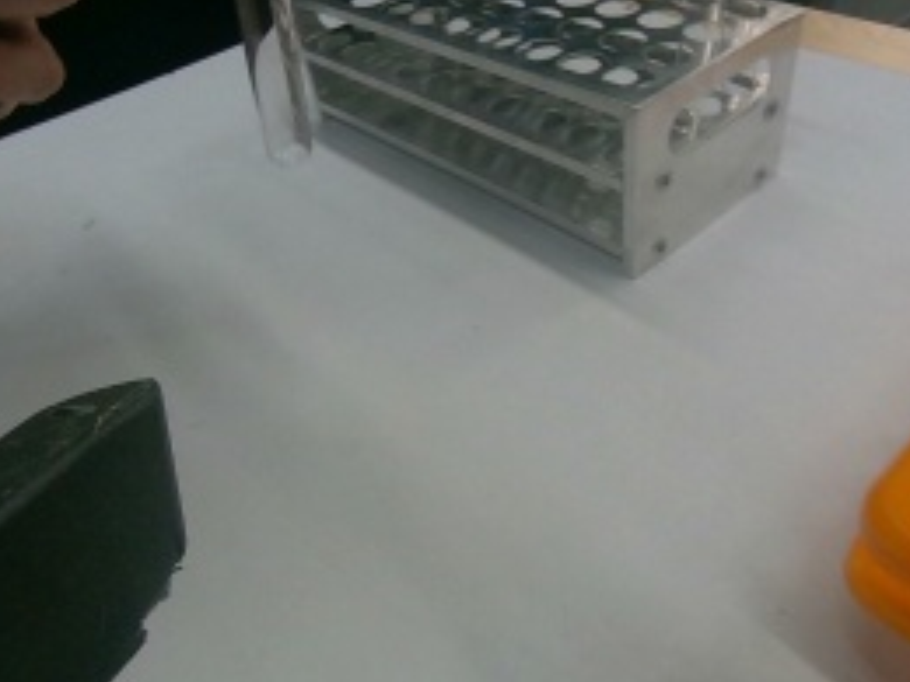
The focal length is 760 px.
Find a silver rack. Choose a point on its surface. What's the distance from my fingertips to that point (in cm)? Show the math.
Where the fingertips would meet: at (559, 453), depth ≈ 11.2 cm
Silver rack: at (582, 96), depth ≈ 27.6 cm
Forward = object depth - fingertip depth = 27.6 - 11.2 = 16.4 cm
Right of the fingertips ≈ 2.1 cm
Down from the fingertips ≈ -12.0 cm
Total distance = sqrt(forward^2 + right^2 + down^2) = sqrt(16.4^2 + 2.1^2 + (-12.0)^2) = 20.4 cm
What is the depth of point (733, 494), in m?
0.236
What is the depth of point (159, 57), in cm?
56.9
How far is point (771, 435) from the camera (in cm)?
25.0
